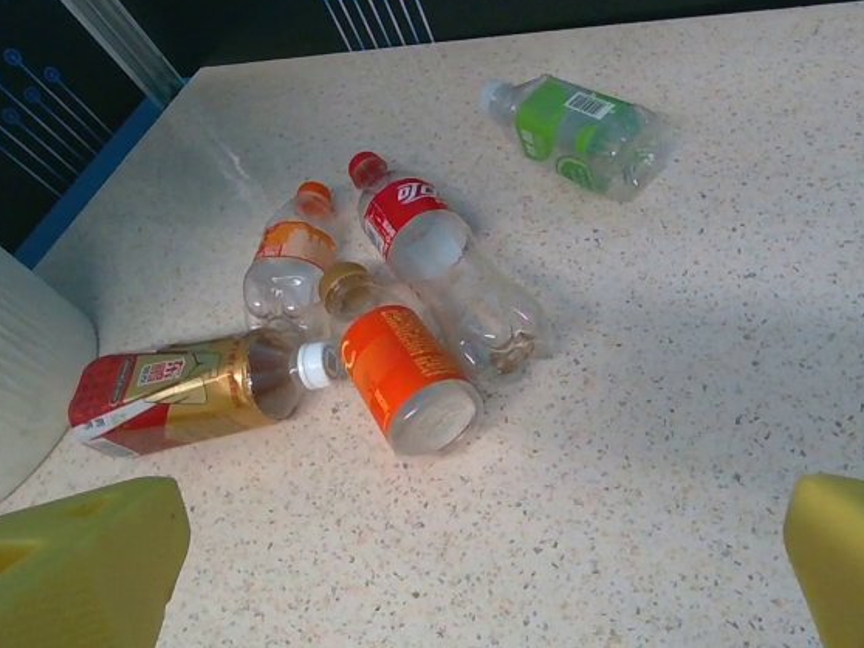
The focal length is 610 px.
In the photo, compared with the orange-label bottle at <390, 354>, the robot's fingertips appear lower.
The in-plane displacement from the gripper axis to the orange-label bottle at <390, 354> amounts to 5.1cm to the left and 12.0cm down.
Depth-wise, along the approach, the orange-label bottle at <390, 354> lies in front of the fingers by 22.7cm.
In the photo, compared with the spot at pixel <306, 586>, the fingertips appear higher.
